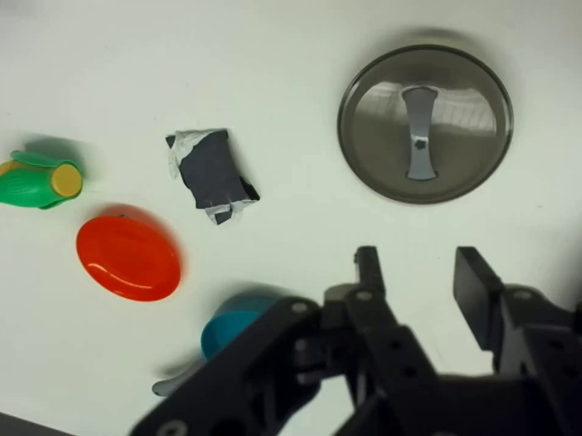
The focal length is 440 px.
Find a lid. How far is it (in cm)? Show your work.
Position in the image: (426, 106)
Edge pixels: (337, 124), (511, 124)
Span in the image = 511 − 337 = 174 px
Actual span ≈ 11.3 cm
Depth = focal length × actual span / span in the image = 440 × 11.3 / 174 = 28.6 cm
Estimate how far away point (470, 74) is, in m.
0.273
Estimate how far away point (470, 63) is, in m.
0.270
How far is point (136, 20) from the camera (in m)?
0.295
